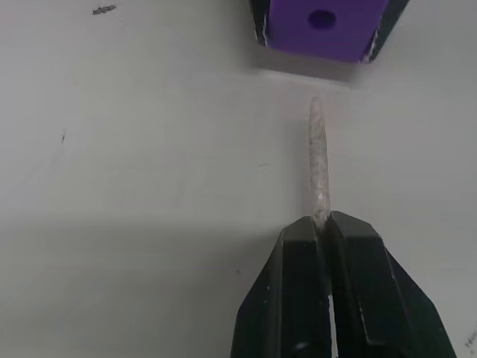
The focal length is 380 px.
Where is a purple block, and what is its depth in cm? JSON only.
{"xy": [322, 13], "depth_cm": 10.3}
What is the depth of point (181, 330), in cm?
10.0
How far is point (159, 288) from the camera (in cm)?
10.3
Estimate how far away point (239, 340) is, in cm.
6.3
